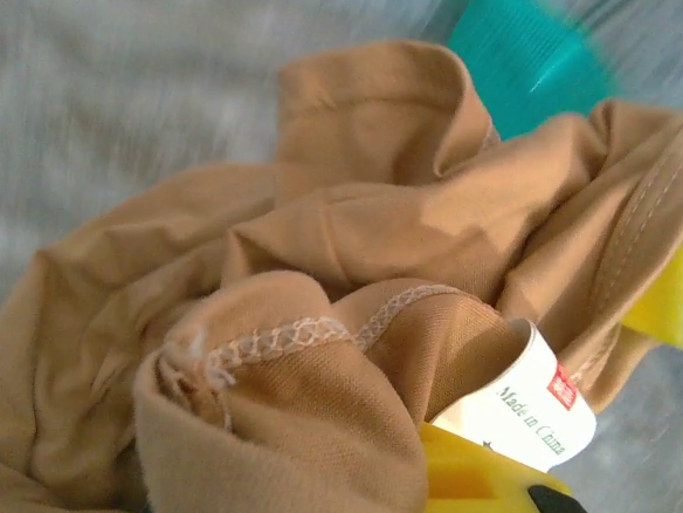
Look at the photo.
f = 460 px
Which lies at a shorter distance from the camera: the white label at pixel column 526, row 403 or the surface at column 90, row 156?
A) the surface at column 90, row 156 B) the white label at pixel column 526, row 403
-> B
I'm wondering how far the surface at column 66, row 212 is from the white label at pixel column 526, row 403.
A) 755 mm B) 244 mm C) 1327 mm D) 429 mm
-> B
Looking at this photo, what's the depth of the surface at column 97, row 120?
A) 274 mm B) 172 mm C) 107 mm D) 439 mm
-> A
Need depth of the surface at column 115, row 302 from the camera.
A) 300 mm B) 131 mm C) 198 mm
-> C
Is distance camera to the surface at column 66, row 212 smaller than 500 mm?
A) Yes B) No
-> A
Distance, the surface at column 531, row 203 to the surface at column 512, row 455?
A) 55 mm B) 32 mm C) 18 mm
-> A
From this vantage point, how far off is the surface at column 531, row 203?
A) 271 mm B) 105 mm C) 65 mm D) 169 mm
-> B
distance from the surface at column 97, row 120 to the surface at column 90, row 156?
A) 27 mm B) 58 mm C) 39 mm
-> A
